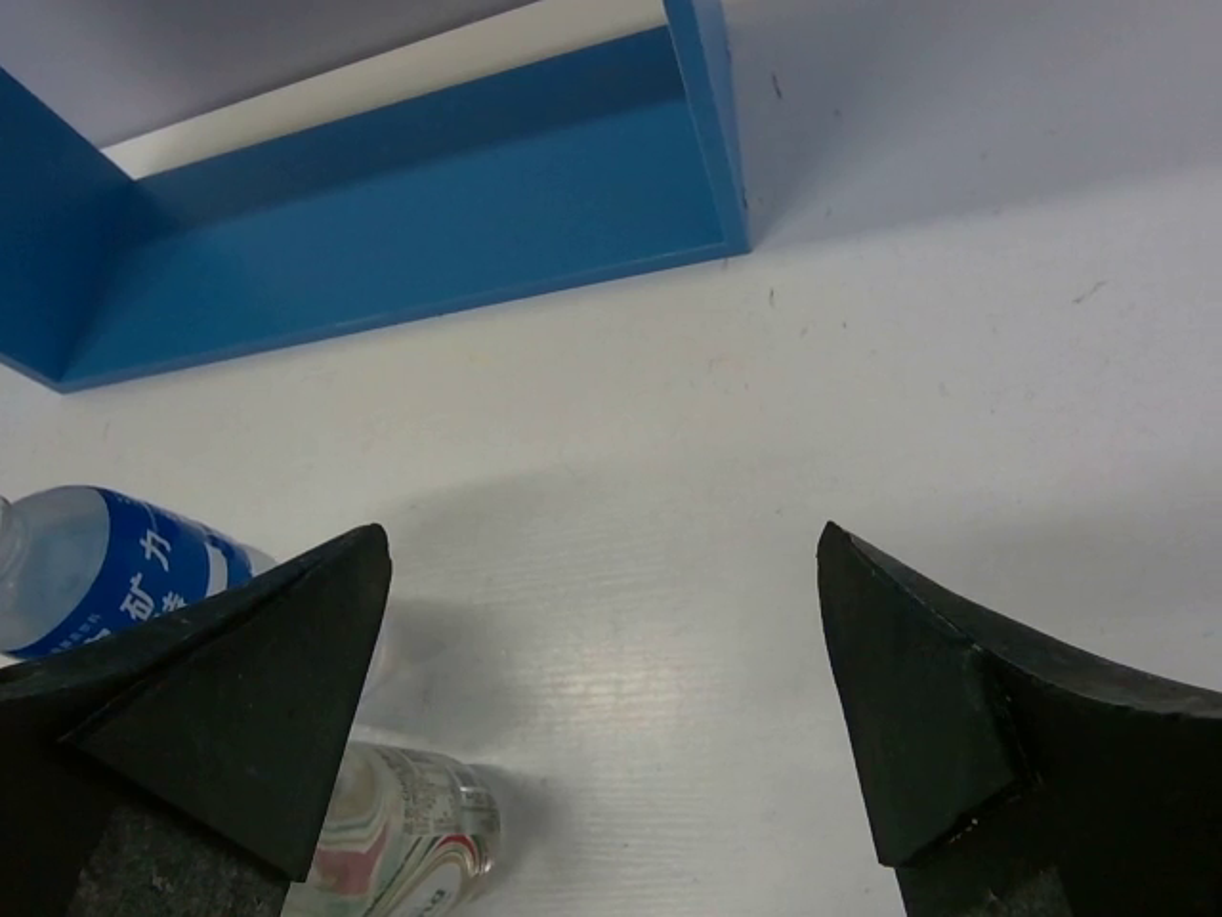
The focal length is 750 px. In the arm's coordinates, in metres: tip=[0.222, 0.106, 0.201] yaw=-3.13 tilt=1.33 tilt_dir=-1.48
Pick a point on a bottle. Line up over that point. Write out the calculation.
Bottle: at (96, 562)
Where the gripper would land: (757, 686)
Offset right in the picture ≈ -0.189 m
Offset up in the picture ≈ 0.024 m
Picture right, in the arm's axes = (cos(yaw), sin(yaw)) = (cos(-3.13), sin(-3.13)) = (-1.000, -0.012)
Picture up, in the arm's axes = (-sin(yaw), cos(yaw)) = (0.012, -1.000)
Move = offset right × picture right + offset up × picture up = -0.189 × (-1.000, -0.012) + 0.024 × (0.012, -1.000) = (0.189, -0.022) m
New position = tip + move = (0.222, 0.106) + (0.189, -0.022) = (0.411, 0.084) m
Length of the move = √(0.189² + (-0.022)²) = 0.190 m
Already lined up (within 0.02 m)? 0.190 ≥ 0.02, so no
